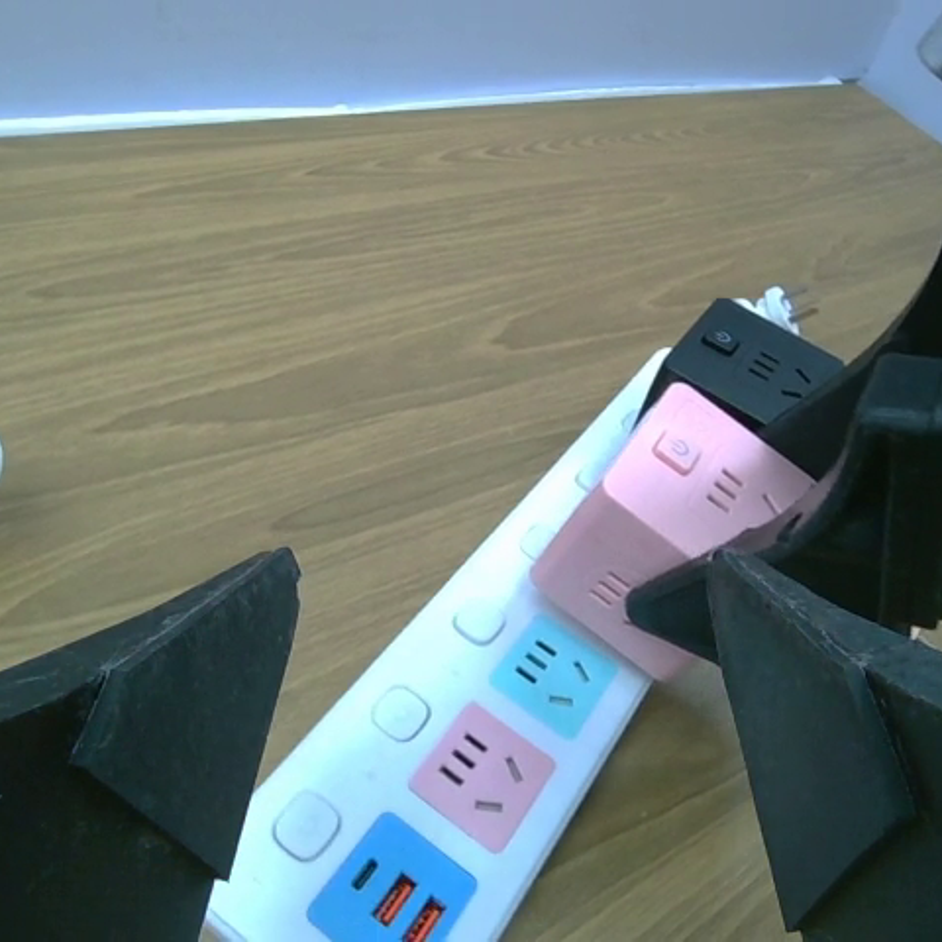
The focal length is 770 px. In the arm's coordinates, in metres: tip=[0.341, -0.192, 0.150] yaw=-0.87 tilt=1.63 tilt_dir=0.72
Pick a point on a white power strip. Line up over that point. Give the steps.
White power strip: pixel (413, 819)
Where the gripper would land: (445, 775)
Error right in the image ≈ -0.008 m
Error up in the image ≈ -0.013 m
Image right, in the arm's axes = (cos(yaw), sin(yaw)) = (cos(-0.87), sin(-0.87)) = (0.645, -0.764)
Image up, in the arm's axes = (-sin(yaw), cos(yaw)) = (0.764, 0.645)
Move = error right × image right + error up × image up = -0.008 × (0.645, -0.764) + (-0.013) × (0.764, 0.645) = (-0.015, -0.002) m
New position = tip + move = (0.341, -0.192) + (-0.015, -0.002) = (0.326, -0.194) m
Distance to move = √((-0.015)² + (-0.002)²) = 0.015 m
Lined up before moving (within 0.02 m)? 0.015 < 0.02, so yes
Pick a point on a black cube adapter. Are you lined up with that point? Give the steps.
Black cube adapter: pixel (744, 362)
Where the gripper would land: (445, 775)
Error right in the image ≈ 0.094 m
Error up in the image ≈ 0.136 m
Image right, in the arm's axes = (cos(yaw), sin(yaw)) = (cos(-0.87), sin(-0.87)) = (0.645, -0.764)
Image up, in the arm's axes = (-sin(yaw), cos(yaw)) = (0.764, 0.645)
Move = error right × image right + error up × image up = 0.094 × (0.645, -0.764) + 0.136 × (0.764, 0.645) = (0.165, 0.016) m
New position = tip + move = (0.341, -0.192) + (0.165, 0.016) = (0.506, -0.176) m
Distance to move = √(0.165² + 0.016²) = 0.166 m
Lined up (within 0.02 m)? 0.166 ≥ 0.02, so no
